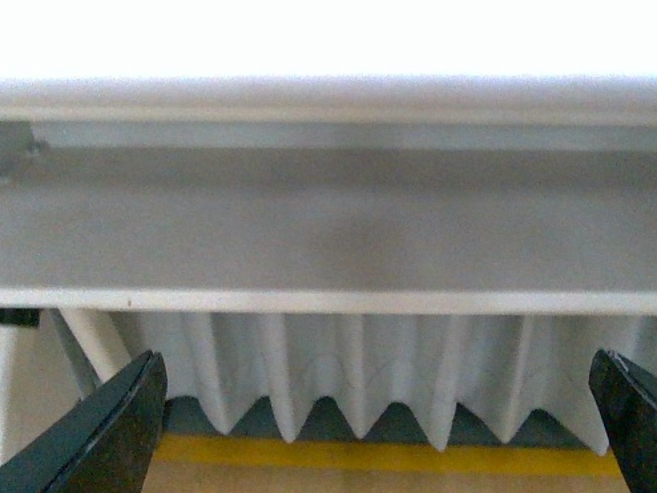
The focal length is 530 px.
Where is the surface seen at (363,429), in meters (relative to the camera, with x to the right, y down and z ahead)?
(0.054, 0.280, 0.813)

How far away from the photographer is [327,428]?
2.837 feet

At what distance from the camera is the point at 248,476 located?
0.81m

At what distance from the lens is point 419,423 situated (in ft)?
2.71

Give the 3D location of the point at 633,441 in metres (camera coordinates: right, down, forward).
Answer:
(0.051, 0.032, 0.088)

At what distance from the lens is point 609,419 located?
9.4 cm

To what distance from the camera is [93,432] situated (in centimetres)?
7.5

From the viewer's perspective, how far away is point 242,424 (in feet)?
2.85

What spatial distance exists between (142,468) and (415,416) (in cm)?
80.4

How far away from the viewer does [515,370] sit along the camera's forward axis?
0.76 metres

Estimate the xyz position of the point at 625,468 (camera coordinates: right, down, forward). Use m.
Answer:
(0.050, 0.038, 0.090)

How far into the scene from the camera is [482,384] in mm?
826

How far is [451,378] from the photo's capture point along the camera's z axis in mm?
768
